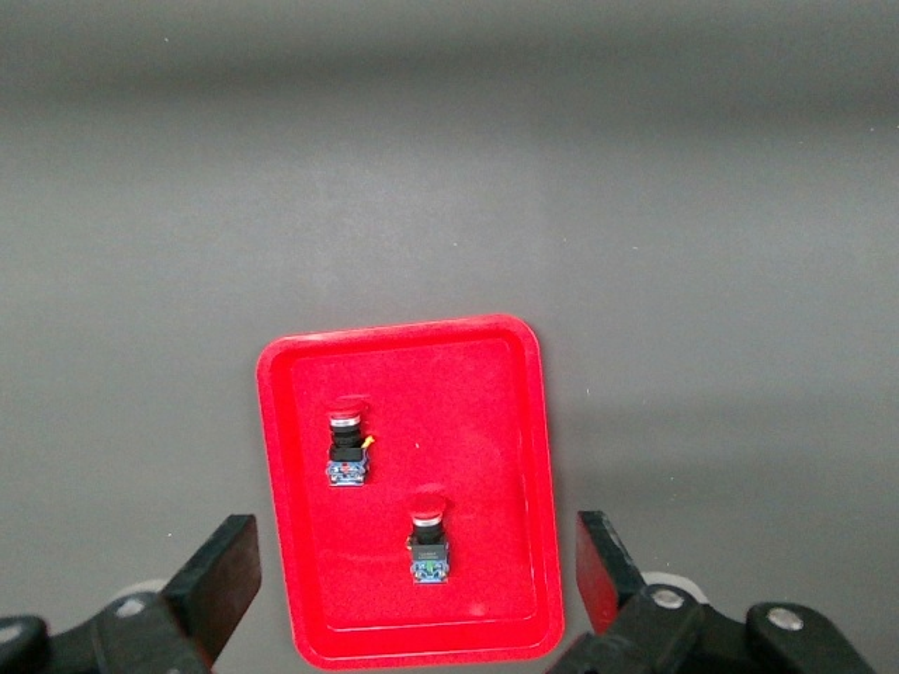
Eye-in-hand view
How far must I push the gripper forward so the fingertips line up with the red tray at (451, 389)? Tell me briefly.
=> Roughly 36 centimeters.
